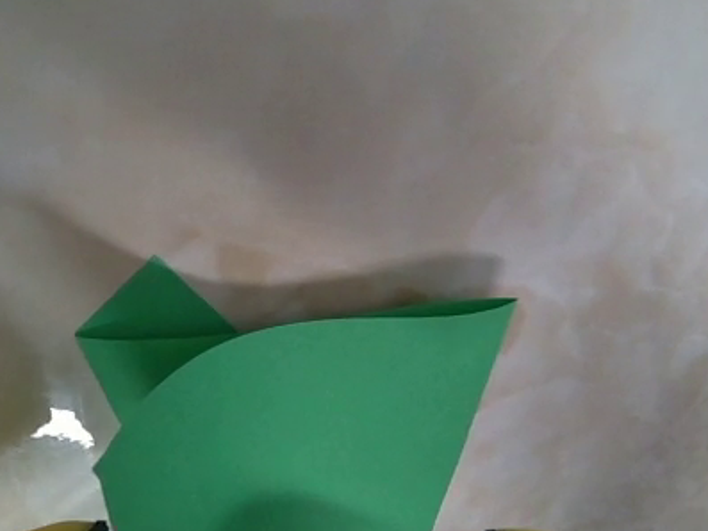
(1) Between the point at 279,20 and the sheet at pixel 286,476, which is further from where the shot was taken? Tell me briefly.
Solution: The sheet at pixel 286,476, by depth.
(2) Distance from camera to the point at 628,389 minus distance to the point at 104,323: what is it? [inches] Tell me briefly.
Solution: Just about 3.8 inches.
(3) Can you measure the point at 163,241 to the sheet at pixel 286,476? [inches] Tell me briefly.
Solution: My estimate is 2.1 inches.
(4) Say which is nearer to the lens: the point at 318,530 or the point at 163,241. Tell me briefly.
Solution: The point at 163,241, by the look of it.
(5) From the camera, how far is the point at 172,38? [inches] Tell me briefly.
Solution: It's roughly 3.3 inches from the lens.
(6) Need depth of the point at 234,65 from the camera. [inches] Tell me briefly.
Solution: Depth: 3.6 inches.
(7) What is the distance between the point at 318,530 and the point at 628,389, measured point to point? [inches] Tell me briefly.
Solution: Somewhere around 3.9 inches.
